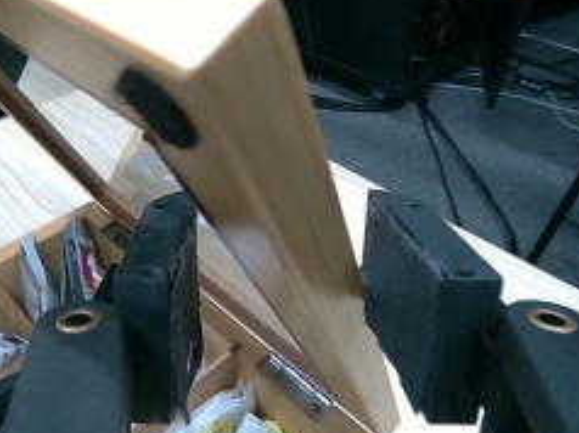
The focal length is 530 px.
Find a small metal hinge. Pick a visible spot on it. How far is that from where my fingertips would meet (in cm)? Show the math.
Where the fingertips would meet: at (276, 227), depth ≈ 11.2 cm
Small metal hinge: at (276, 370), depth ≈ 25.7 cm
Ahead = object depth - fingertip depth = 25.7 - 11.2 = 14.5 cm
Right of the fingertips ≈ 1.1 cm
Down from the fingertips ≈ 7.9 cm
Distance = √(ahead² + right² + down²) = √(14.5² + 1.1² + 7.9²) = 16.5 cm
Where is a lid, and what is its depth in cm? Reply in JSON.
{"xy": [159, 30], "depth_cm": 4.9}
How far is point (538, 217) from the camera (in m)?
1.403
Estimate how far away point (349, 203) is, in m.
0.469
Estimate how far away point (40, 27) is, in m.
0.066
